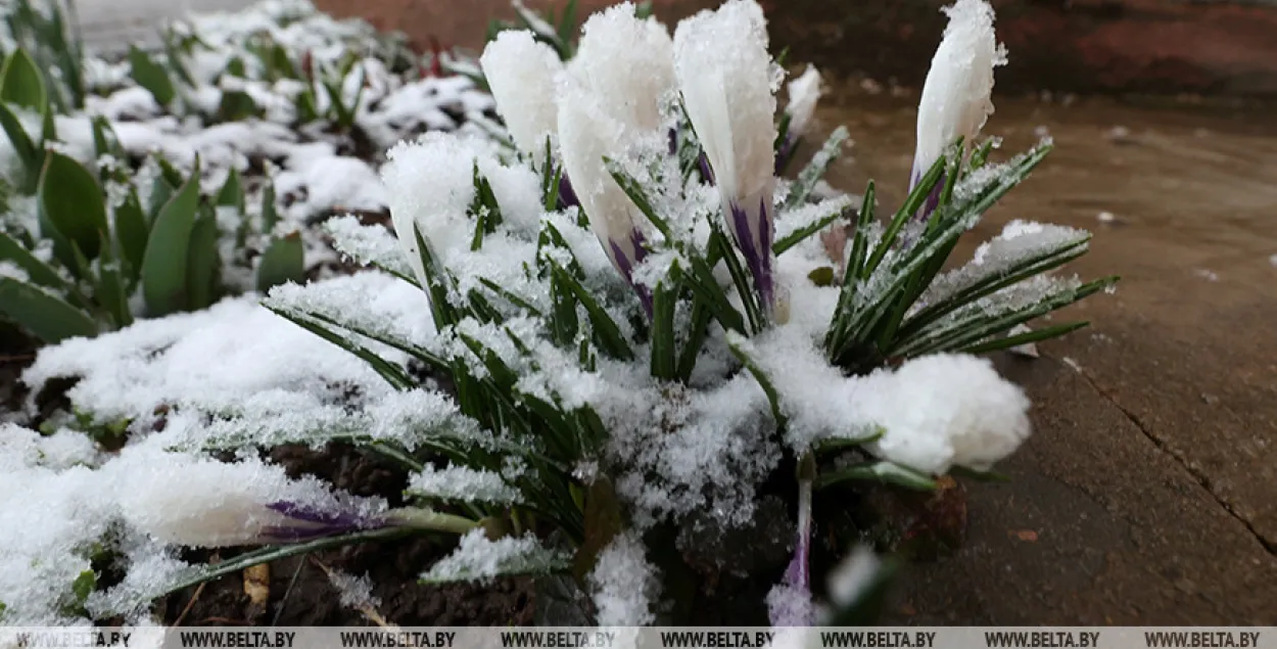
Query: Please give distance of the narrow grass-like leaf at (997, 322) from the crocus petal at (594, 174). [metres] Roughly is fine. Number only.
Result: 0.09
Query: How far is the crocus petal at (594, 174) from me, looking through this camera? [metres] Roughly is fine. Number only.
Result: 0.18
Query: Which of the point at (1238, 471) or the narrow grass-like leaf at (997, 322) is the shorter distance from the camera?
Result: narrow grass-like leaf at (997, 322)
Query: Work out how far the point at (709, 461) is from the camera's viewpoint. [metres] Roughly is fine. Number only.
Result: 0.19
